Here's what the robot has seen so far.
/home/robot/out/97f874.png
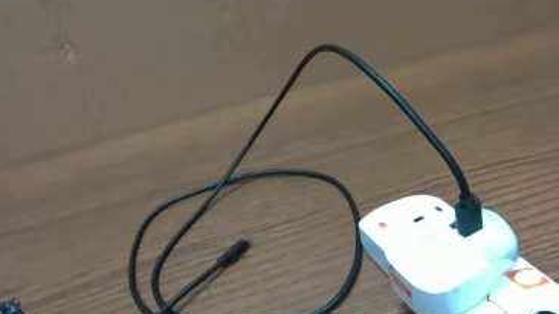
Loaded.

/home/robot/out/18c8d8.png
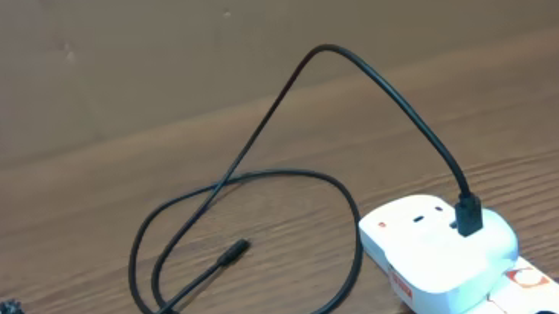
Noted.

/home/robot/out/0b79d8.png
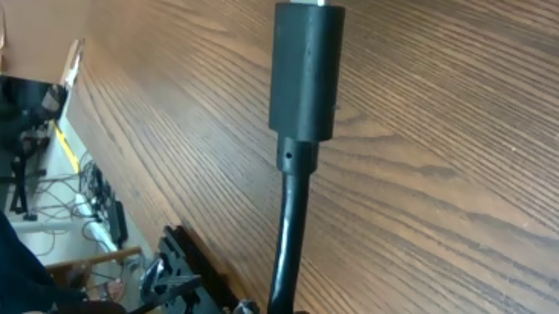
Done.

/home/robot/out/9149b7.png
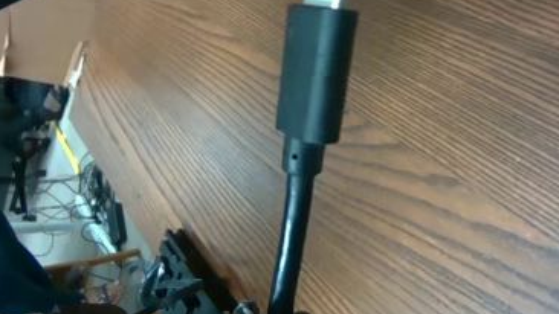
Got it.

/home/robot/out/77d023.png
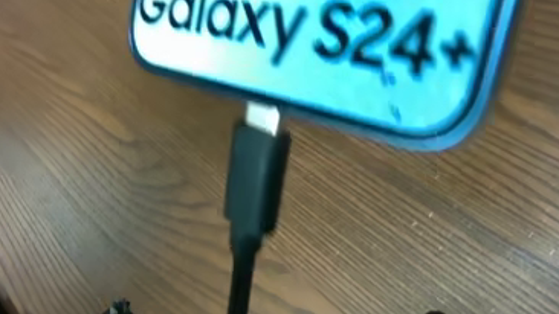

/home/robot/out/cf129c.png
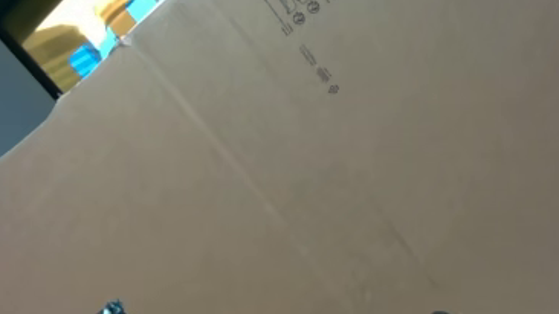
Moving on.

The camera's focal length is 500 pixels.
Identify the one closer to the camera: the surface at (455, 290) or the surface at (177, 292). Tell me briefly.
The surface at (455, 290) is nearer.

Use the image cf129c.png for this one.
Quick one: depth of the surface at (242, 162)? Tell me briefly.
Its depth is about 744 mm.

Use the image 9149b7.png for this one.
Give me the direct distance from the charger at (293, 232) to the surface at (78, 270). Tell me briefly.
Approximately 2787 mm.

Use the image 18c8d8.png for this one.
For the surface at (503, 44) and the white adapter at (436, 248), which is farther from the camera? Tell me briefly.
The surface at (503, 44) is further away.

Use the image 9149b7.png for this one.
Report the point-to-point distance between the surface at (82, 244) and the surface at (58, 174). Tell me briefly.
Looks like 642 mm.

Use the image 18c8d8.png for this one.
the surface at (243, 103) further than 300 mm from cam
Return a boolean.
True

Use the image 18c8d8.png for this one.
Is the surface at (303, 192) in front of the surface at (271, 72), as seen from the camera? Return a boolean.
True

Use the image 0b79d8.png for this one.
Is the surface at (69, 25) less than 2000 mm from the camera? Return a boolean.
True

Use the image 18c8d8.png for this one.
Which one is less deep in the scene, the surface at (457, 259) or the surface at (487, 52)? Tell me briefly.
The surface at (457, 259) is closest.

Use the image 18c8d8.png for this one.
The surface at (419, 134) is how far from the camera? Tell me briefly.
Roughly 473 mm.

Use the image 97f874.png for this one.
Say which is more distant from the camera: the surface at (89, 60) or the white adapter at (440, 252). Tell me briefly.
That would be the surface at (89, 60).

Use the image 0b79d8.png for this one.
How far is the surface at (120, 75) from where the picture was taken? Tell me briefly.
681 mm from the camera.

